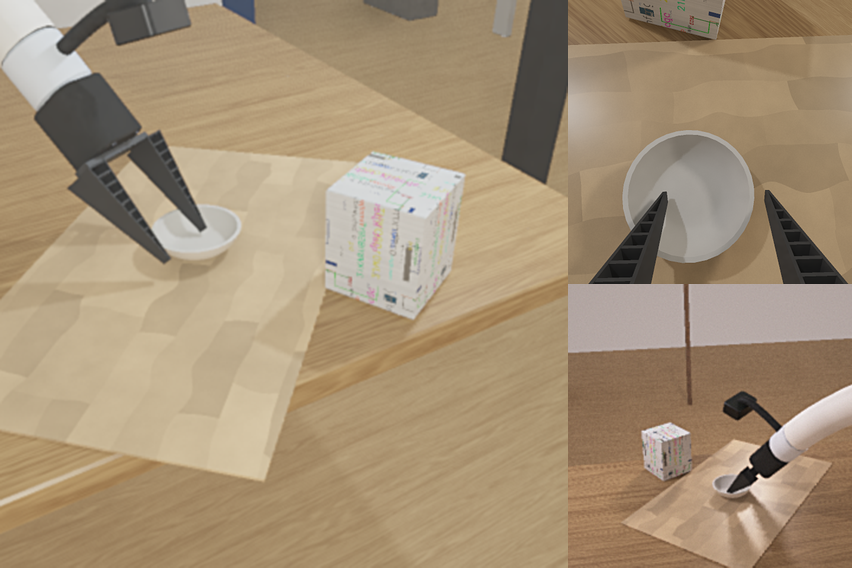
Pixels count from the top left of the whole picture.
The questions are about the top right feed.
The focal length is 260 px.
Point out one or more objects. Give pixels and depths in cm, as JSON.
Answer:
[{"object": "bowl", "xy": [693, 193], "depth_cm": 17.4}]

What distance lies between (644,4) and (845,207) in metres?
0.212

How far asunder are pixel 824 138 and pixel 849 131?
0.025 m

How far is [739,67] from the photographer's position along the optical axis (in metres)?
0.210

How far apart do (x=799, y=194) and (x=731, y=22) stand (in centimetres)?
15.6

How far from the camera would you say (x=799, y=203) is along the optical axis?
183 millimetres

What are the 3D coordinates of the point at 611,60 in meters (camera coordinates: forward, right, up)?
(0.201, -0.075, 0.062)

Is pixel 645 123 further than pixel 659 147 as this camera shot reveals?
Yes

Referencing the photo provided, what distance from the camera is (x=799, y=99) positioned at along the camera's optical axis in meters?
0.207

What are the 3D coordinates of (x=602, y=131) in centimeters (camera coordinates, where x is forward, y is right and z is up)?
(18.5, -7.4, 0.7)

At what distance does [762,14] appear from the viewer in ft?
0.759

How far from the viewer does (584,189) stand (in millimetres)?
173

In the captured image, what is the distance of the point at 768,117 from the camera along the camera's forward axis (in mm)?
200

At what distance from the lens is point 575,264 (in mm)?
160

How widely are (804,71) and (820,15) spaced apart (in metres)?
1.119

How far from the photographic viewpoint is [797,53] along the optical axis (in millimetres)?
220
